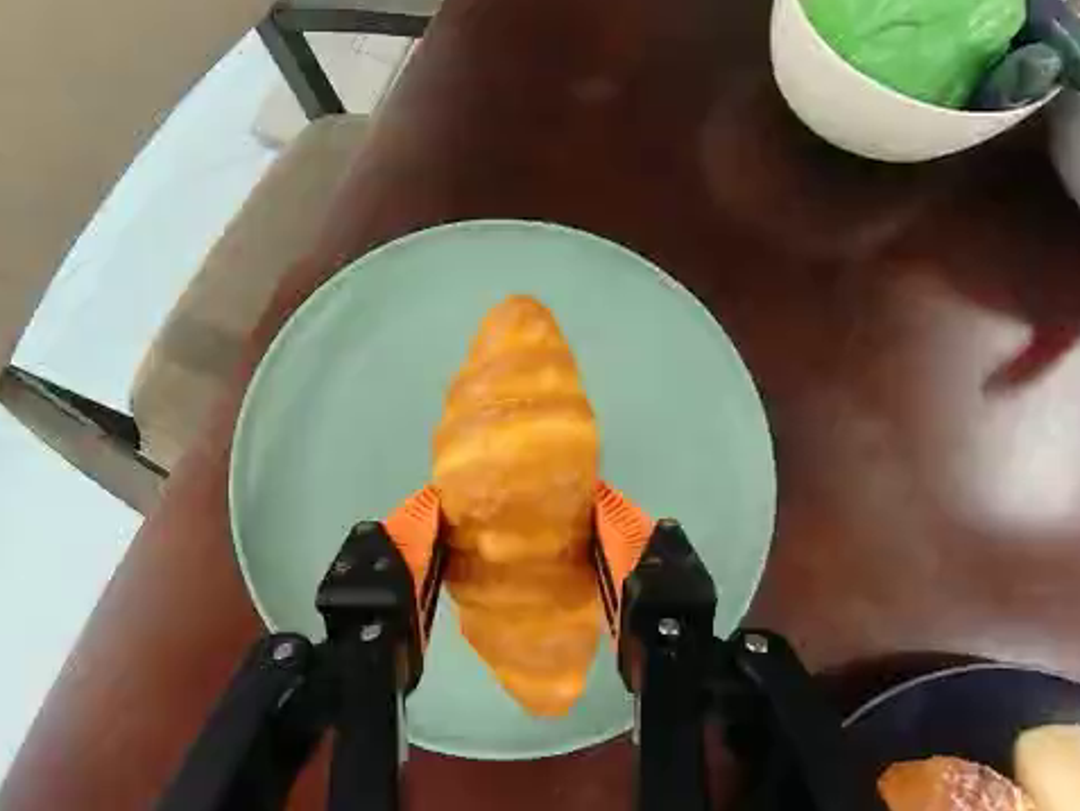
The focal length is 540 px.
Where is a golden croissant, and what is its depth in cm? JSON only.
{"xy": [519, 445], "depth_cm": 16.9}
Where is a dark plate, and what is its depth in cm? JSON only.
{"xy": [972, 710], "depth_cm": 24.4}
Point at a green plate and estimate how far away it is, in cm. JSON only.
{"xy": [347, 388], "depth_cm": 27.8}
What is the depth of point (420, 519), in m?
0.170
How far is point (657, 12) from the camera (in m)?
0.370
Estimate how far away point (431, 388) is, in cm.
28.0
